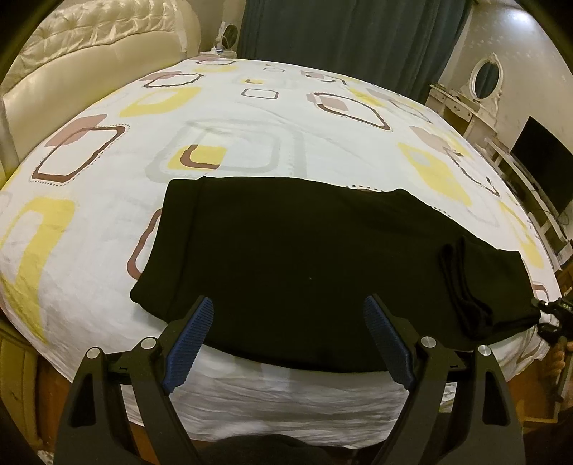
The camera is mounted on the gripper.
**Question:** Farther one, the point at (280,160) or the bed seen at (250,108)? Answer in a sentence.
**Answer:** I think the bed seen at (250,108).

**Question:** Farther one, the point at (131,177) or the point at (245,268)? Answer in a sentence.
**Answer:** I think the point at (131,177).

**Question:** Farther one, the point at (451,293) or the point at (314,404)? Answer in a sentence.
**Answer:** I think the point at (451,293).

